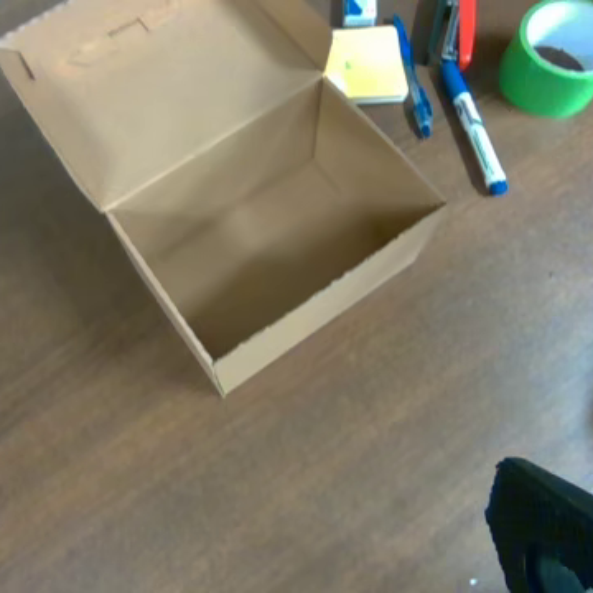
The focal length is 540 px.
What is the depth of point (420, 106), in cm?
48.6
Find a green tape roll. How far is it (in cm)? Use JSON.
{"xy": [570, 46], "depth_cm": 49.4}
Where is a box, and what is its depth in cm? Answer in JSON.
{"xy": [262, 198], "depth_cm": 47.1}
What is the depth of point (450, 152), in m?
0.478
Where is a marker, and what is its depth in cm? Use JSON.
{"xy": [457, 89], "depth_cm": 48.4}
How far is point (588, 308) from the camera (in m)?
0.423
